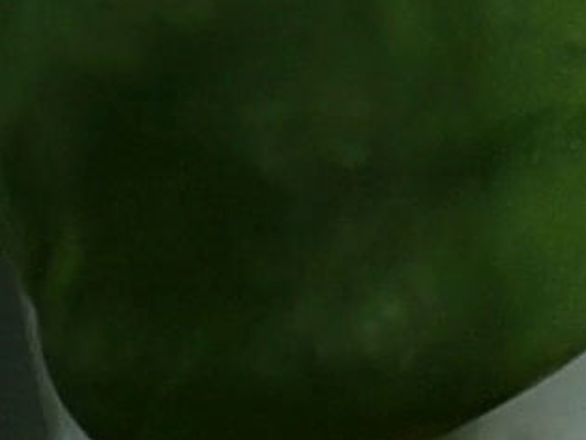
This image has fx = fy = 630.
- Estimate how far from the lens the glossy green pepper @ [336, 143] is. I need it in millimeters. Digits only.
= 50
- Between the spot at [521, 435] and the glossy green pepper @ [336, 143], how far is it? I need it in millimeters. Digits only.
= 86
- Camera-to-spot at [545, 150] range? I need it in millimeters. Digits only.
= 57
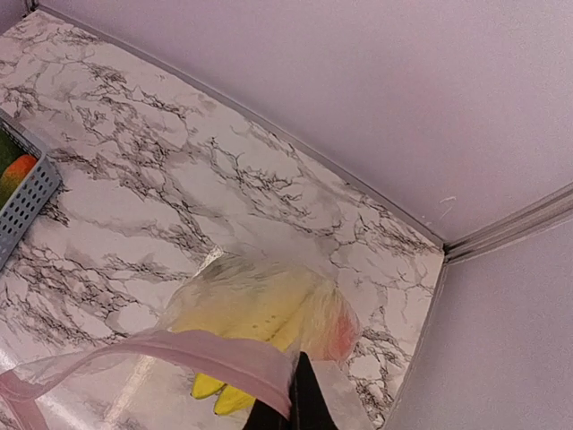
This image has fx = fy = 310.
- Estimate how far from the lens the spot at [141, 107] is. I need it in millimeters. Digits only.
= 468
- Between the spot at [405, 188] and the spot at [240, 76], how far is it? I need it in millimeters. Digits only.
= 340
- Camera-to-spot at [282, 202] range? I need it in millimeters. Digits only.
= 473
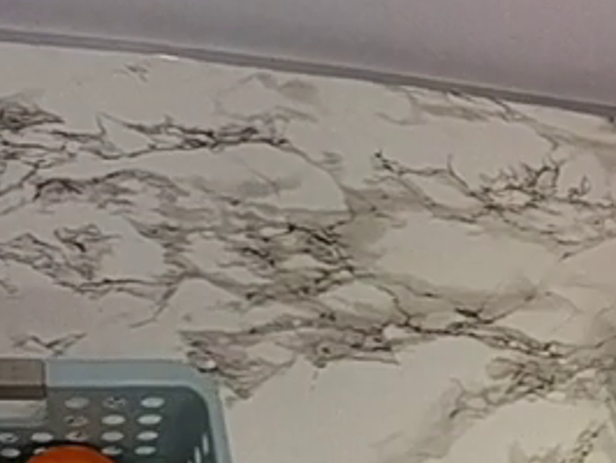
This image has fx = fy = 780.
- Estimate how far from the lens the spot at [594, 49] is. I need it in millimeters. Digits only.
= 594
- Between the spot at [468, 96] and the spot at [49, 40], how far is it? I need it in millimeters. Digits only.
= 308
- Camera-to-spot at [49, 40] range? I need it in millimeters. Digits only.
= 490
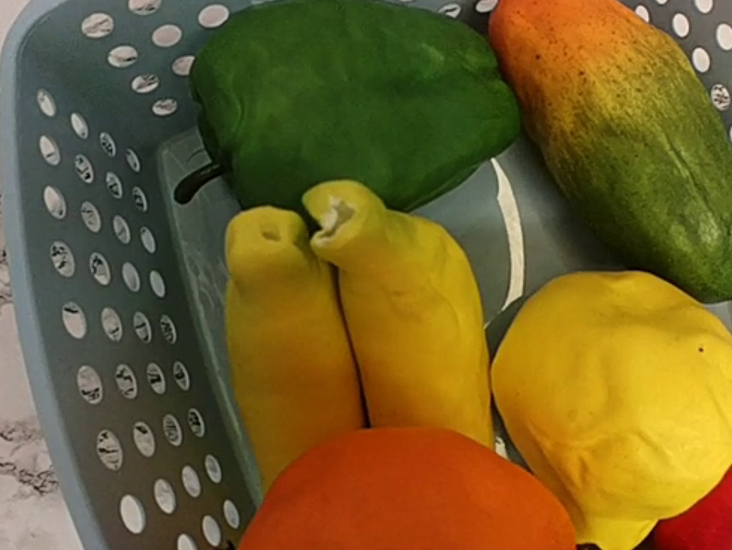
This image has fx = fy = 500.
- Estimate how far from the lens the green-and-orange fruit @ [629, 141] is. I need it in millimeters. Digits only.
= 116
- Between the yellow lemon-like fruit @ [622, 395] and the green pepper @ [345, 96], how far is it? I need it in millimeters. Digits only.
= 91
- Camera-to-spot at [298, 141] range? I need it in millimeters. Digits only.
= 111
